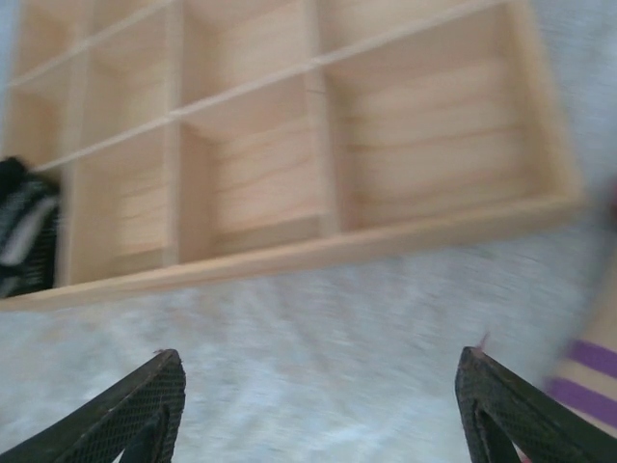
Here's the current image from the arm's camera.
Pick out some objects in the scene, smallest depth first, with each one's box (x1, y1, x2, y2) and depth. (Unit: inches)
- beige purple striped object: [547, 265, 617, 438], 6.9 in
- wooden compartment tray: [0, 0, 581, 310], 10.8 in
- black and white cloth: [0, 158, 60, 298], 12.6 in

